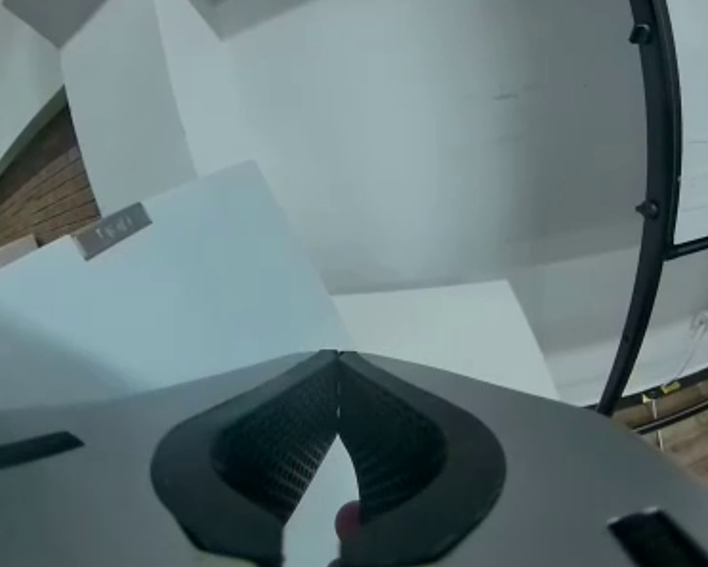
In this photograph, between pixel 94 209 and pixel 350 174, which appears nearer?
pixel 350 174

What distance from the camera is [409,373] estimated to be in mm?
104

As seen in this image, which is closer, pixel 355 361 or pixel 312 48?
pixel 355 361

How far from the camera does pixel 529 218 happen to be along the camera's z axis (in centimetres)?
55.8

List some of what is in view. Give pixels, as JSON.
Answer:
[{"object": "small label", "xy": [117, 224]}, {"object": "folder", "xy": [104, 310]}]

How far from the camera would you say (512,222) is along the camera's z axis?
572 mm

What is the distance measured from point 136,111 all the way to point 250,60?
273mm

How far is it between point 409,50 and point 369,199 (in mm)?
322

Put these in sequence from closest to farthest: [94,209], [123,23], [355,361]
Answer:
[355,361] < [123,23] < [94,209]

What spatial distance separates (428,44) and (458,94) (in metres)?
0.114

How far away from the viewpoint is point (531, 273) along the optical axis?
62.7 cm

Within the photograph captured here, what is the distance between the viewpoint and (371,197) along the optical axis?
60.7 centimetres

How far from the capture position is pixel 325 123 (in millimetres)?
537

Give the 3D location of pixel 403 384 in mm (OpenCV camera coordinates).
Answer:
(16, 33, 95)

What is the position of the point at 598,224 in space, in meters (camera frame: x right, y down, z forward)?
(0.549, -0.102, 0.529)

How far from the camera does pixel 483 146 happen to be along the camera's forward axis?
0.499 metres

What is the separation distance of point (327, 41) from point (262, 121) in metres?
0.230

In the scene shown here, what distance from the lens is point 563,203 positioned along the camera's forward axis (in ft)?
1.716
